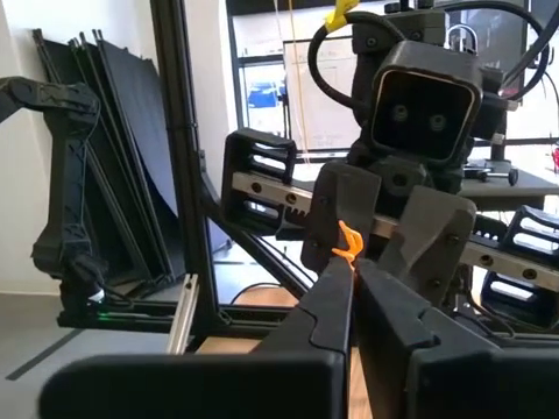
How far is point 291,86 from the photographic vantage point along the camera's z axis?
3.29 metres

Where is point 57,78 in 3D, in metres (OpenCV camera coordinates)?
(-1.440, -0.858, 2.625)

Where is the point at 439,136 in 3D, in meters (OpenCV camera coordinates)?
(0.080, -0.036, 0.181)

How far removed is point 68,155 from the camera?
66.1 centimetres

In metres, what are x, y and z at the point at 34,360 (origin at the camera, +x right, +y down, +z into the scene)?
(-1.304, 0.809, 2.159)

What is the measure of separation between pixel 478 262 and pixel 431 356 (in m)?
0.14

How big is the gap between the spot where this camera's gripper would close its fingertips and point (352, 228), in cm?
6.6

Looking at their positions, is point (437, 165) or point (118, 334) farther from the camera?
point (118, 334)

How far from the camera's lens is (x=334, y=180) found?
0.573 feet

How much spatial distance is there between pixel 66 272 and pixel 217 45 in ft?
9.98

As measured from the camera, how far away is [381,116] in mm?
188

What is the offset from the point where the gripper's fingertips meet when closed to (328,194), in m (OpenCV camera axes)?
(0.001, -0.026, 0.070)

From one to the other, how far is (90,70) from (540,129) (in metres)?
3.44

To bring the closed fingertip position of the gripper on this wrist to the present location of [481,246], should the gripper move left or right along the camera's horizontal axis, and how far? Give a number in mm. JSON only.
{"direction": "right", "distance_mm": 77}

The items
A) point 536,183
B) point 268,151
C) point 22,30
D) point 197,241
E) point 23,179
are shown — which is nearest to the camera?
point 268,151

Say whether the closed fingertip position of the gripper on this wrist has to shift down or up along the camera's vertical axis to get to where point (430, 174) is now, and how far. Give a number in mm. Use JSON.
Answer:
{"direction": "up", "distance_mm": 37}

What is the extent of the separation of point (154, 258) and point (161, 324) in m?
2.42

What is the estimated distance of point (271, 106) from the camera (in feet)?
11.78

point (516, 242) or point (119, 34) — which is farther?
point (119, 34)

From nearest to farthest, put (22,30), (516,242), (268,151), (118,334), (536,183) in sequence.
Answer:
(516,242), (268,151), (118,334), (536,183), (22,30)

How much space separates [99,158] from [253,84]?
1.54m

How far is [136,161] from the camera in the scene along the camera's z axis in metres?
2.78

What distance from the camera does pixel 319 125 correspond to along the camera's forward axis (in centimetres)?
314.2

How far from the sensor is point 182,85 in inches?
20.71

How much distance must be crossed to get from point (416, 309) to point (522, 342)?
557mm

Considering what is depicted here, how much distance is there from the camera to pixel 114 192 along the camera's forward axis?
2801 mm

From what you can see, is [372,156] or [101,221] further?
[101,221]
